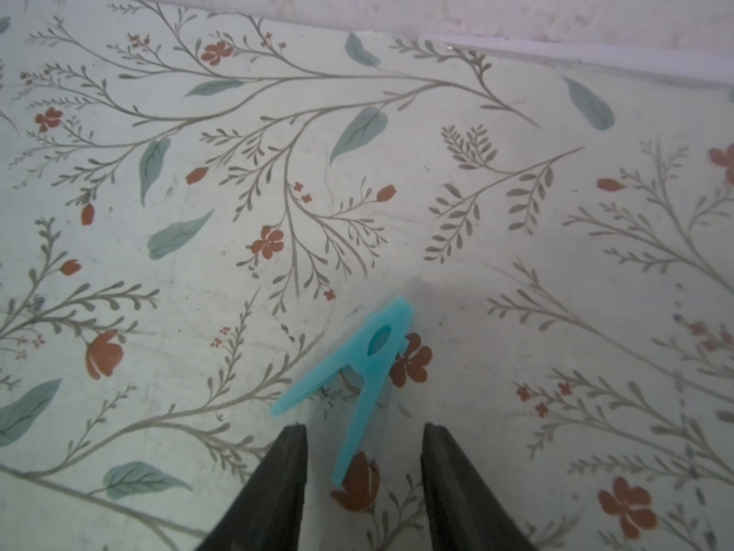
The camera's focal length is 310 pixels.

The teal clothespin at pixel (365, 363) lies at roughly ten centimetres from the camera.
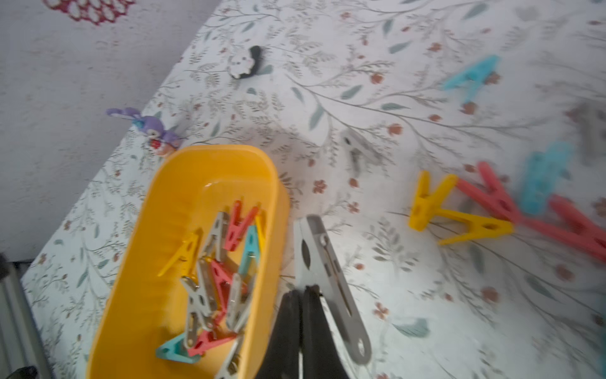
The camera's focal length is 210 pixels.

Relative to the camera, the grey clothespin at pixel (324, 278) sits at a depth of nine centimetres.
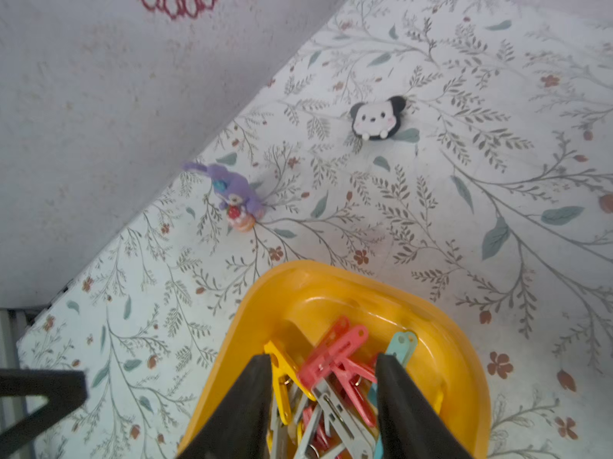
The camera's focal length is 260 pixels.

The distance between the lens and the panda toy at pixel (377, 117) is twenty-six centimetres.
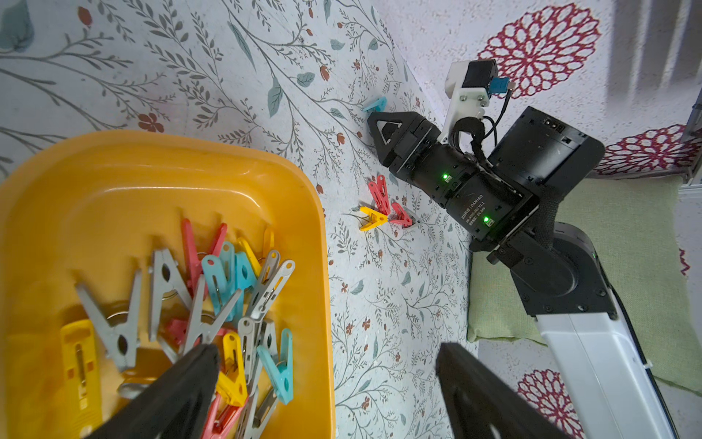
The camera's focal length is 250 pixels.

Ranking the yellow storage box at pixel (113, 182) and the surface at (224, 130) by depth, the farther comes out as the surface at (224, 130).
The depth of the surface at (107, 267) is fifteen centimetres.
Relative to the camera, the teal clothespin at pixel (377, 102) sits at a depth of thirty-six centimetres.
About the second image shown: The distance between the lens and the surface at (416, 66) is twenty-six centimetres.
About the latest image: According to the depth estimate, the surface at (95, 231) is fifteen centimetres from the camera.
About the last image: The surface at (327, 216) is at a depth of twenty-nine centimetres.
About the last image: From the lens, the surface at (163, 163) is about fifteen centimetres away.
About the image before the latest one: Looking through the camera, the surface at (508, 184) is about twenty-two centimetres away.
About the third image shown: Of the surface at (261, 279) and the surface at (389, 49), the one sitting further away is the surface at (389, 49).
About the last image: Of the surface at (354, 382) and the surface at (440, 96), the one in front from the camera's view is the surface at (354, 382).
